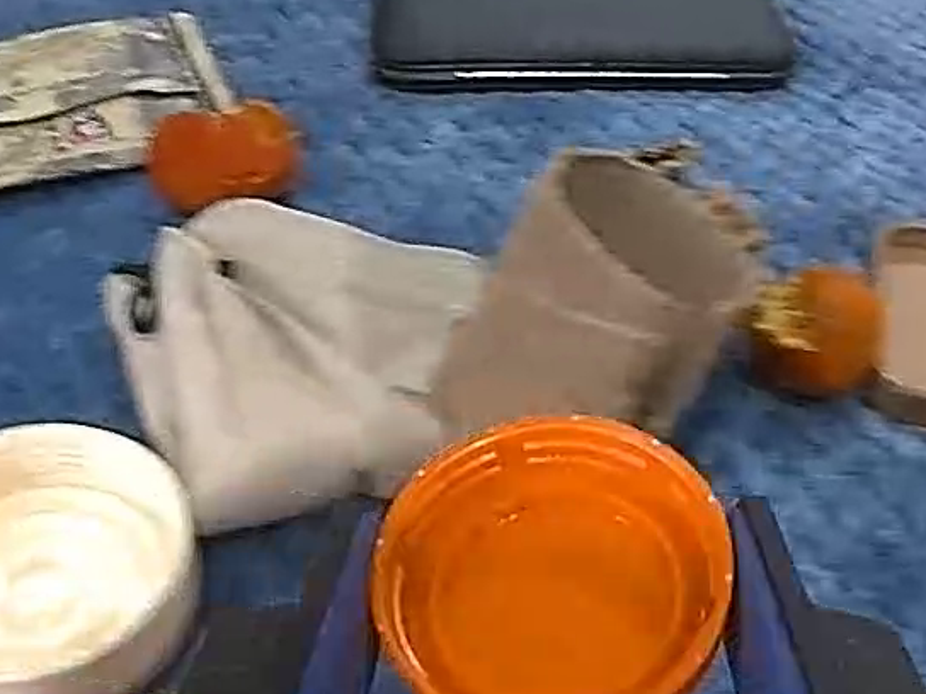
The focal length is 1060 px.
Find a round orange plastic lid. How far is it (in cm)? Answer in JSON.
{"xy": [554, 606], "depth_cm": 11.0}
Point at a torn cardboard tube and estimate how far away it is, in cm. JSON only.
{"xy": [610, 291], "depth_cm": 17.2}
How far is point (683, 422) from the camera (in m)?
0.223
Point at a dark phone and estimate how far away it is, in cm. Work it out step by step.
Location: (584, 28)
Opposite edges: (371, 26), (790, 26)
Apparent size = 790 - 371 = 419 px
Physical size ≈ 15.6 cm
Distance = focal length · physical size / apparent size = 1060 · 15.6 / 419 = 39.5 cm
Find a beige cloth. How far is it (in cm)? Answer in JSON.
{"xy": [295, 368], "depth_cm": 20.1}
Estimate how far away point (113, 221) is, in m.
0.282
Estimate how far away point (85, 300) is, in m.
0.250
